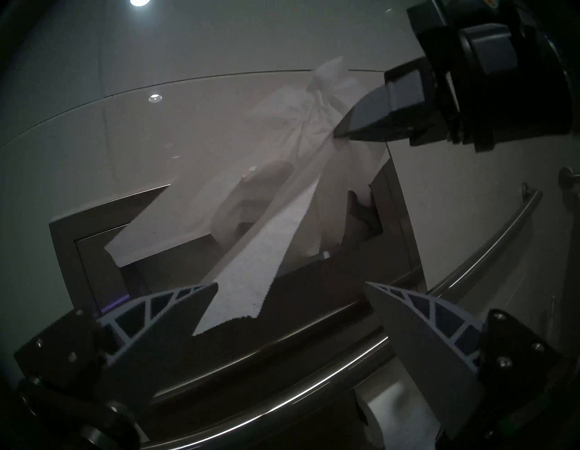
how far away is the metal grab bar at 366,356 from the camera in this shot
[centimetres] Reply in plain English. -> The metal grab bar at 366,356 sits 21.9 centimeters from the camera.
